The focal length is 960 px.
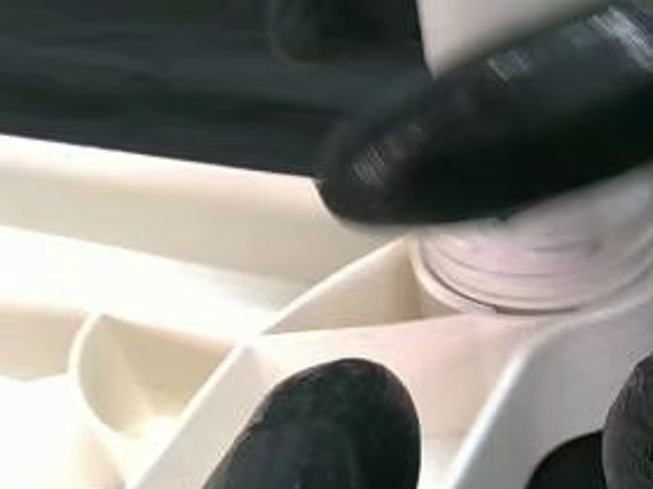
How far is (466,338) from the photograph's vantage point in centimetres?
17.1

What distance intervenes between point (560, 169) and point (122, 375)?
124mm

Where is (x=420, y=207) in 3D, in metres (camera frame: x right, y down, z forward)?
(0.012, -0.004, 0.119)

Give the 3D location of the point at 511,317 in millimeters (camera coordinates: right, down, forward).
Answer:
(33, 13, 169)

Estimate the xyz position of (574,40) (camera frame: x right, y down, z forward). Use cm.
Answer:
(2.9, -2.4, 11.2)

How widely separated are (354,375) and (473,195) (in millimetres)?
31

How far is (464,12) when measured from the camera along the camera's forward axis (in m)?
0.142

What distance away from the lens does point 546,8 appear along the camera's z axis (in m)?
0.137

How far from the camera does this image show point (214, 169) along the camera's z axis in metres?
0.213

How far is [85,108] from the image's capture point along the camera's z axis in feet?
1.162

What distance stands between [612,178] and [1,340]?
0.164 m

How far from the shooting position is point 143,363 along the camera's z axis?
8.20 inches

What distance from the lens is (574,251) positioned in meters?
0.163

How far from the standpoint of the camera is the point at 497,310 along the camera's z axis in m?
0.170

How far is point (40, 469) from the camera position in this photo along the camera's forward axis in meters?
0.197
